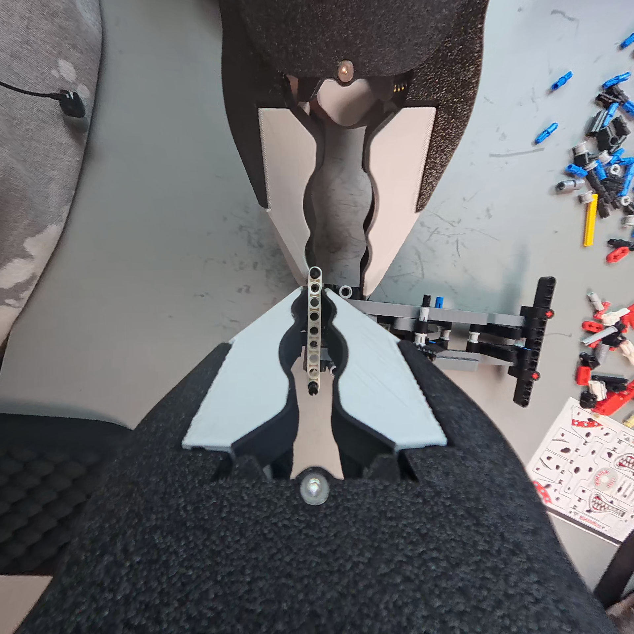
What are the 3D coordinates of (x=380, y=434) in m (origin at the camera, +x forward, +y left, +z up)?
(0.065, -0.016, -0.029)

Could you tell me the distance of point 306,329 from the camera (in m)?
0.148

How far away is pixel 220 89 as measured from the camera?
18.9cm

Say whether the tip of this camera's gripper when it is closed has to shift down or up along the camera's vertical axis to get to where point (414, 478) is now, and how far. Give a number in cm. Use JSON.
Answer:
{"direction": "down", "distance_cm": 4.9}

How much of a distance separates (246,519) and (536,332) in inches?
8.61

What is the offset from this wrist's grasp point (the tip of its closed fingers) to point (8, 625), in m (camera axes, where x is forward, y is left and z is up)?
(0.082, 0.273, -0.287)

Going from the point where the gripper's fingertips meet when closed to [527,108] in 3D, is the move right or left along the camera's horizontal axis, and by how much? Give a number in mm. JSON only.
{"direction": "right", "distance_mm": 160}

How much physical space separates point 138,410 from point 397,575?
0.786ft

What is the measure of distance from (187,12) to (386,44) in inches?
7.30

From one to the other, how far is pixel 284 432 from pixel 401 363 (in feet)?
0.139

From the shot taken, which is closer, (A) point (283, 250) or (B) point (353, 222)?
(A) point (283, 250)

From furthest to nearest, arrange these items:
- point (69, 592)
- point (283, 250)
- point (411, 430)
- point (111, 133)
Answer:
point (111, 133) > point (283, 250) > point (411, 430) > point (69, 592)

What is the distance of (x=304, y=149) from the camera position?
116mm

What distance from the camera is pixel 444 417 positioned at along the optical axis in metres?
0.070

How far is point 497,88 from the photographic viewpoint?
0.654 feet

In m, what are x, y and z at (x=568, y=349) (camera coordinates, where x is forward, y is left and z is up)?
(0.232, -0.220, -0.028)

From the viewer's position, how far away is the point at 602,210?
8.39 inches

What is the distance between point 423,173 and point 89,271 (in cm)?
23.6

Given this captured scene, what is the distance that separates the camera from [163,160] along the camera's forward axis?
19.4 cm

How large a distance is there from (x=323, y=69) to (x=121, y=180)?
175 mm

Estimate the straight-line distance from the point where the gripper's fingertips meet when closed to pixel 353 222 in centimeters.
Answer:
8.6

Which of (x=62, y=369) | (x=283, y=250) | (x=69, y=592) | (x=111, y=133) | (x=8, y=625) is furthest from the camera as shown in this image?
(x=8, y=625)

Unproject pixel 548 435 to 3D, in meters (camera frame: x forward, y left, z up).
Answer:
(0.243, -0.212, -0.108)

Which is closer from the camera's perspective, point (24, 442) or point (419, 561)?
point (419, 561)

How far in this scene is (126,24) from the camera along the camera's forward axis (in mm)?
181

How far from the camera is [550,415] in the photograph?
0.240 metres

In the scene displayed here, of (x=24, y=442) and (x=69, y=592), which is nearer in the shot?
(x=69, y=592)
